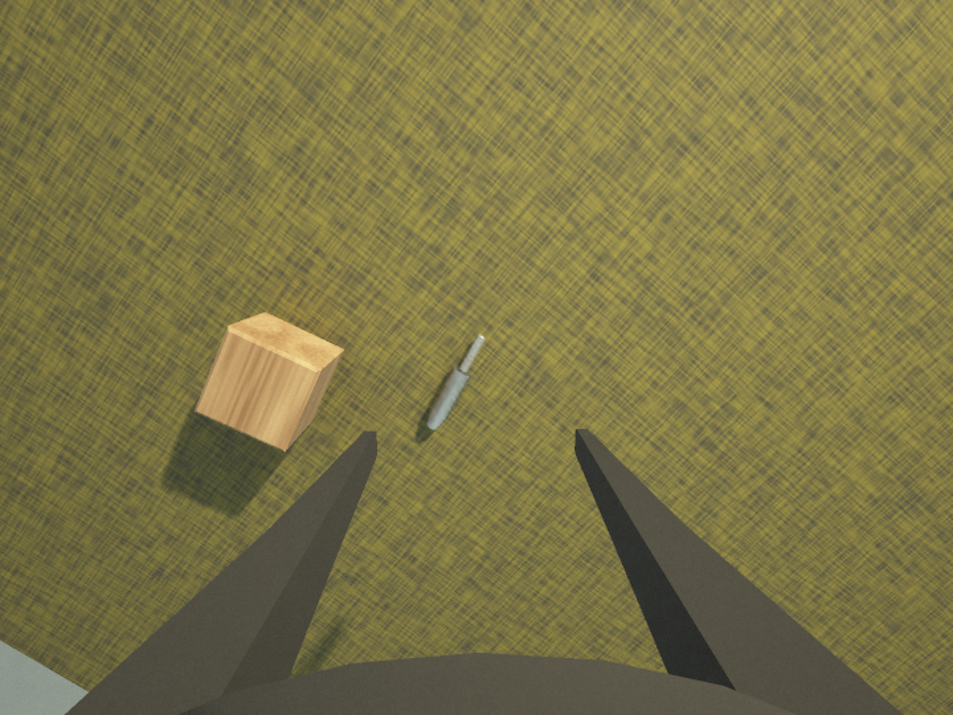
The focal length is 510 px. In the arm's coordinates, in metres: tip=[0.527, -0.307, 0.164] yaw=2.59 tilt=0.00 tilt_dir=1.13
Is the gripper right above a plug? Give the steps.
Plug: pixel (453, 387)
Spot straight below the gripper: (475, 360)
Error right in the picture ~ -0.010 m
Error up in the picture ~ -0.010 m
Picture right, in the arm's axes = (cos(yaw), sin(yaw)) = (cos(2.59), sin(2.59)) = (-0.852, 0.524)
Picture up, in the arm's axes = (-sin(yaw), cos(yaw)) = (-0.524, -0.852)
Move = error right * picture right + error up * picture up = -0.010 * (-0.852, 0.524) + (-0.010) * (-0.524, -0.852) = (0.014, 0.003) m
Goal = tip + move = (0.527, -0.307) + (0.014, 0.003) = (0.541, -0.304) m
Length of the move = sqrt(0.014**2 + 0.003**2) = 0.014 m
Lined up (within 0.02 m)? 0.014 < 0.02, so yes
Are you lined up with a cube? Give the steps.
Cube: pixel (268, 379)
Spot straight below the gripper: (475, 360)
Error right in the picture ~ -0.078 m
Error up in the picture ~ 0.003 m
Picture right, in the arm's axes = (cos(yaw), sin(yaw)) = (cos(2.59), sin(2.59)) = (-0.852, 0.524)
Picture up, in the arm's axes = (-sin(yaw), cos(yaw)) = (-0.524, -0.852)
Move = error right * picture right + error up * picture up = -0.078 * (-0.852, 0.524) + 0.003 * (-0.524, -0.852) = (0.065, -0.043) m
Goal = tip + move = (0.527, -0.307) + (0.065, -0.043) = (0.592, -0.350) m
Length of the move = sqrt(0.065**2 + (-0.043)**2) = 0.078 m
Lined up (within 0.02 m)? 0.078 >= 0.02, so no
